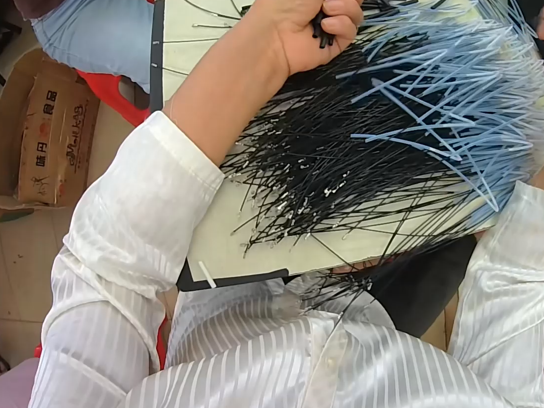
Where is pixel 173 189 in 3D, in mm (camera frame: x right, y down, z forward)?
(-68, -9, 203)

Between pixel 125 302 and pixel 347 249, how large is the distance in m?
0.18

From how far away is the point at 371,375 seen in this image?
0.21 metres

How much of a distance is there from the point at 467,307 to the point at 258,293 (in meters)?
0.29

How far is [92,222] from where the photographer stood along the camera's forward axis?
0.654 feet

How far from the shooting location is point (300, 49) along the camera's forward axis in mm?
189

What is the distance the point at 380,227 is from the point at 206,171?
14.6 cm

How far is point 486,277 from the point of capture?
0.728 feet

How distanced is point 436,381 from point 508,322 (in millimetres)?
86

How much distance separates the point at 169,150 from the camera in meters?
0.19

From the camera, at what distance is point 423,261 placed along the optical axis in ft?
1.68

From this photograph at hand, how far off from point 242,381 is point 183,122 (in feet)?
0.55

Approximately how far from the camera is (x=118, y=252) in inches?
7.84

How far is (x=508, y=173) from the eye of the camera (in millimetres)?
224

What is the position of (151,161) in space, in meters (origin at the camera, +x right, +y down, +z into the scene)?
(-0.081, -0.027, 0.191)

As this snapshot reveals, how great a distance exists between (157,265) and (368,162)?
183 millimetres

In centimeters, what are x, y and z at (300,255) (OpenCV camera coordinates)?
(2.3, 4.3, 25.1)

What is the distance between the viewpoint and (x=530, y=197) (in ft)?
0.63
